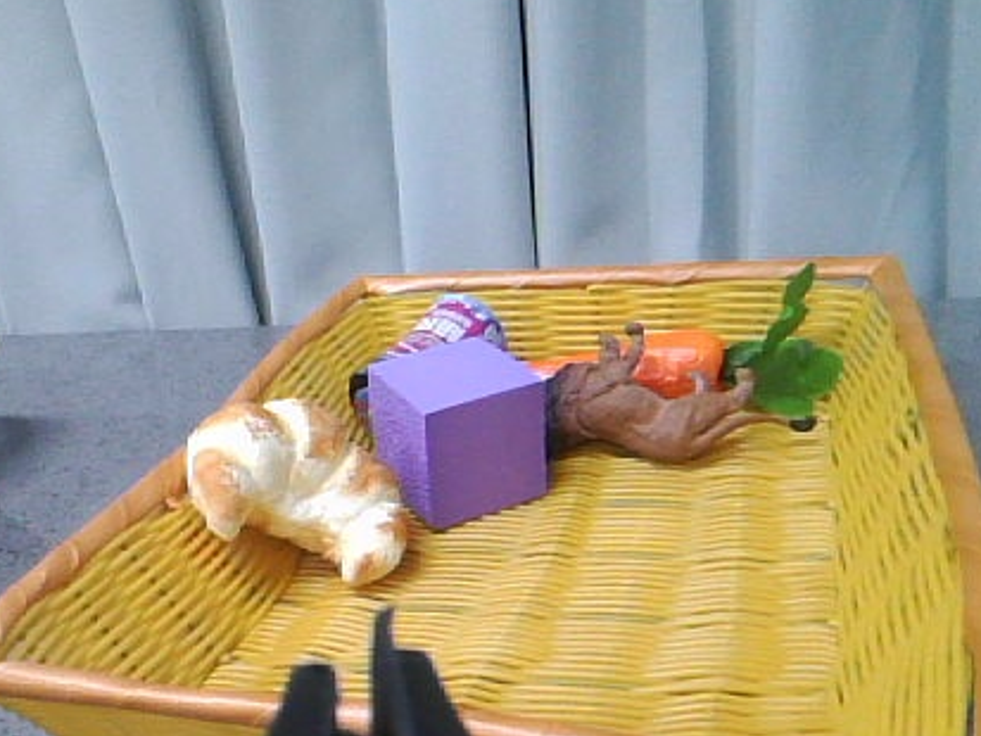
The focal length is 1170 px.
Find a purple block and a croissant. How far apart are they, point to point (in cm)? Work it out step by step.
Purple block: at (457, 409), depth ≈ 48.8 cm
Croissant: at (279, 466), depth ≈ 46.4 cm
Offset in the image plane ≈ 7.7 cm
Depth offset = 48.8 - 46.4 = 2.4 cm
Straight-line distance = sqrt(offset in the image plane^2 + depth offset^2) = sqrt(7.7^2 + 2.4^2) = 8.1 cm
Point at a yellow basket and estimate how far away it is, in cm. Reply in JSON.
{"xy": [747, 646], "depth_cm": 40.5}
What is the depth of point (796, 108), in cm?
67.0
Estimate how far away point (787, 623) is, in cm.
41.6
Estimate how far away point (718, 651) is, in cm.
40.6
